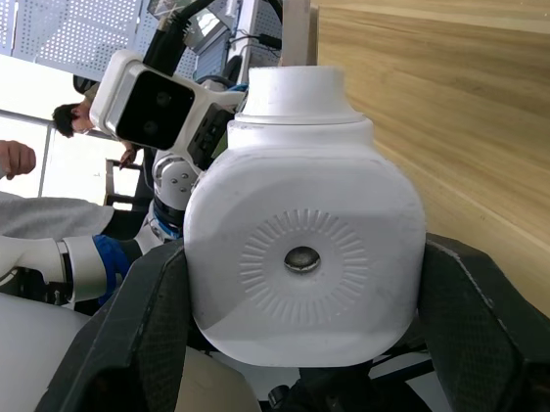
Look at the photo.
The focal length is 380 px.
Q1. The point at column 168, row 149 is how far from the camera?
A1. approx. 25 centimetres

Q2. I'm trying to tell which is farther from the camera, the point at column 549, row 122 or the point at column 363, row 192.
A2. the point at column 549, row 122

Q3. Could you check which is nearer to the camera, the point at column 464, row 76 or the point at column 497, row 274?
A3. the point at column 497, row 274

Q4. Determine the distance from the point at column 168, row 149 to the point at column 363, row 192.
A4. approx. 19 centimetres

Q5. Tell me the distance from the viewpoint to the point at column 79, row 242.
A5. approx. 35 centimetres

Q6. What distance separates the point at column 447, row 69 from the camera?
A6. approx. 38 centimetres

